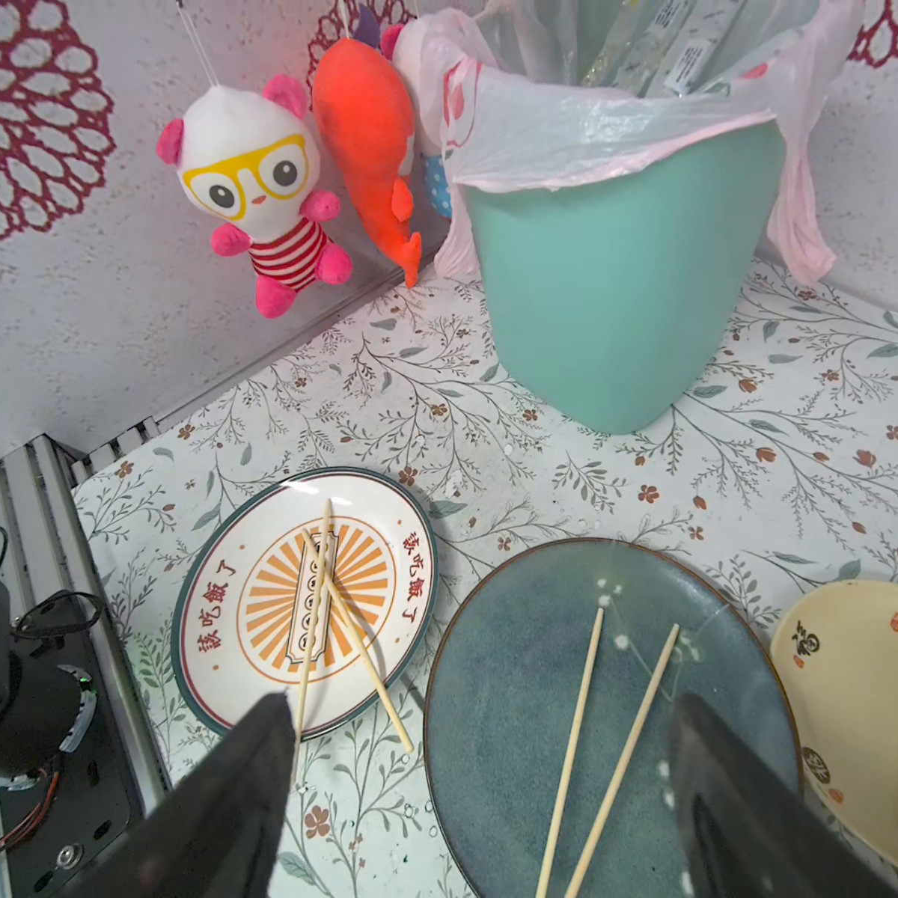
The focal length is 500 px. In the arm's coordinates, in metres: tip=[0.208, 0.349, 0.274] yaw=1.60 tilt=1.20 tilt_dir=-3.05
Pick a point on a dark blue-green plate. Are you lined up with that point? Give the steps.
Dark blue-green plate: pixel (506, 682)
Where the gripper would land if it went straight down: (552, 854)
Gap right in the image ~ -0.024 m
Gap up in the image ~ 0.084 m
Image right, in the arm's axes = (cos(yaw), sin(yaw)) = (cos(1.60), sin(1.60)) = (-0.029, 1.000)
Image up, in the arm's axes = (-sin(yaw), cos(yaw)) = (-1.000, -0.029)
Move = gap right * image right + gap up * image up = -0.024 * (-0.029, 1.000) + 0.084 * (-1.000, -0.029) = (-0.083, -0.026) m
Target = tip + move = (0.208, 0.349) + (-0.083, -0.026) = (0.125, 0.323) m
Length of the move = sqrt((-0.083)**2 + (-0.026)**2) = 0.087 m
Lined up (within 0.02 m)? 0.087 >= 0.02, so no
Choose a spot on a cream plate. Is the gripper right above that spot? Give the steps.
Cream plate: pixel (869, 719)
Where the gripper would land if it went straight down: (552, 854)
Gap right in the image ~ 0.194 m
Gap up in the image ~ 0.060 m
Image right, in the arm's axes = (cos(yaw), sin(yaw)) = (cos(1.60), sin(1.60)) = (-0.029, 1.000)
Image up, in the arm's axes = (-sin(yaw), cos(yaw)) = (-1.000, -0.029)
Move = gap right * image right + gap up * image up = 0.194 * (-0.029, 1.000) + 0.060 * (-1.000, -0.029) = (-0.066, 0.192) m
Target = tip + move = (0.208, 0.349) + (-0.066, 0.192) = (0.142, 0.541) m
Length of the move = sqrt((-0.066)**2 + 0.192**2) = 0.203 m
Lined up (within 0.02 m)? 0.203 >= 0.02, so no
